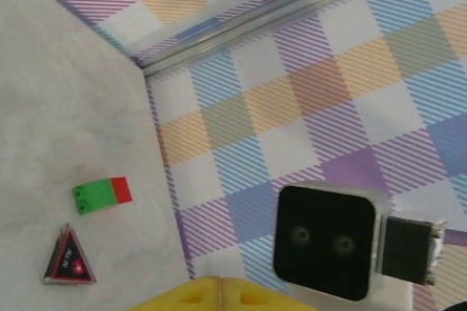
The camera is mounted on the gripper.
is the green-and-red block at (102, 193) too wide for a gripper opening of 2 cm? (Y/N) Y
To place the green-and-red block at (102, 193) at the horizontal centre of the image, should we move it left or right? right
